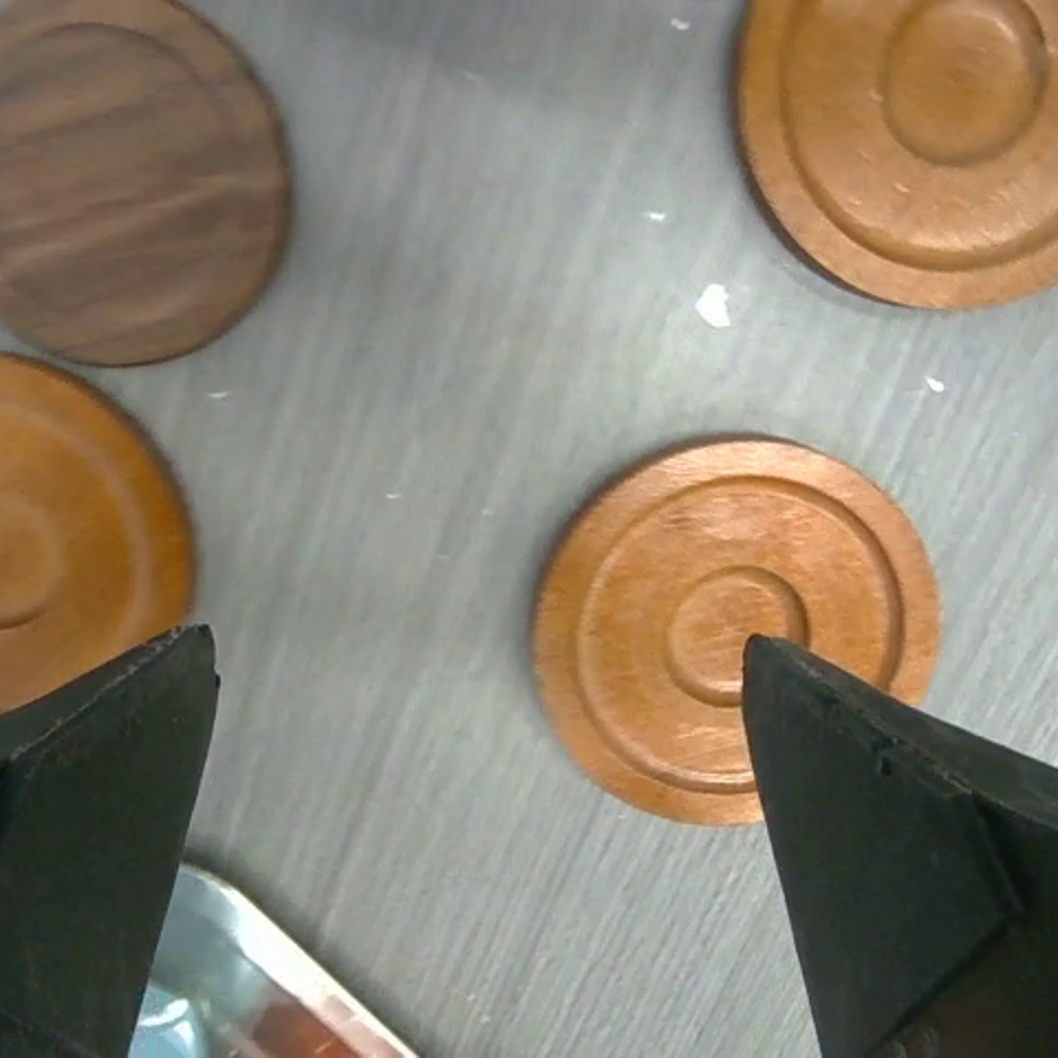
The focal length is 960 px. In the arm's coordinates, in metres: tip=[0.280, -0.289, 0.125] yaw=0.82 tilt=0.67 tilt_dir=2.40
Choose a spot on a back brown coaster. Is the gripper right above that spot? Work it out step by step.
Back brown coaster: pixel (104, 137)
Spot straight below the gripper: (484, 518)
Gap right in the picture ≈ -0.091 m
Gap up in the picture ≈ 0.097 m
Picture right, in the arm's axes = (cos(yaw), sin(yaw)) = (cos(0.82), sin(0.82)) = (0.682, 0.731)
Picture up, in the arm's axes = (-sin(yaw), cos(yaw)) = (-0.731, 0.682)
Move = gap right × picture right + gap up × picture up = -0.091 × (0.682, 0.731) + 0.097 × (-0.731, 0.682) = (-0.133, 0.000) m
New position = tip + move = (0.280, -0.289) + (-0.133, 0.000) = (0.147, -0.289) m
Length of the move = √((-0.133)² + 0.000²) = 0.133 m
Lined up (within 0.02 m)? 0.133 ≥ 0.02, so no
